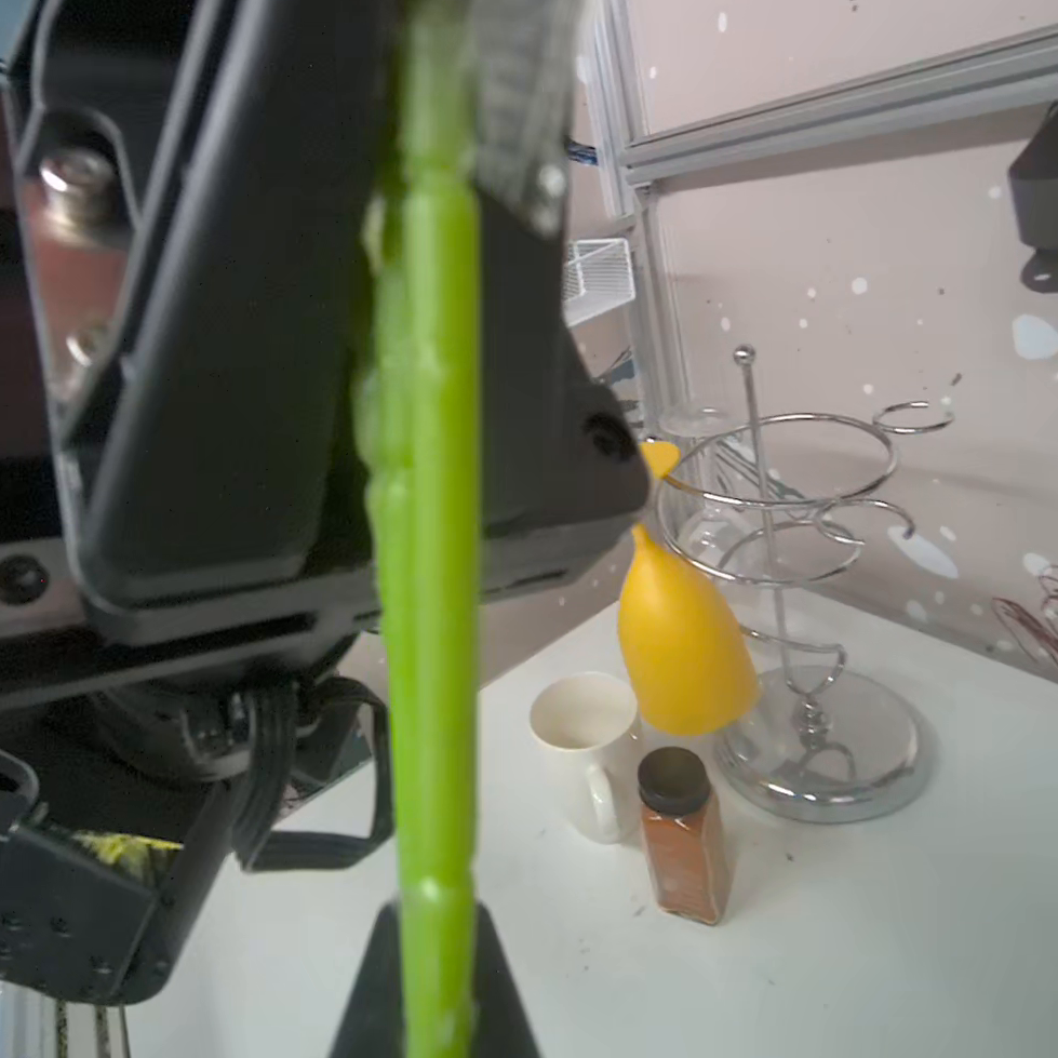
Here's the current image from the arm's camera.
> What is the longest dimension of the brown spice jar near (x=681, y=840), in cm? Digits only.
11.2
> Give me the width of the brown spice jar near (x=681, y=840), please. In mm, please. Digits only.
49
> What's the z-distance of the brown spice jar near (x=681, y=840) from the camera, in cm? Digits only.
45.3
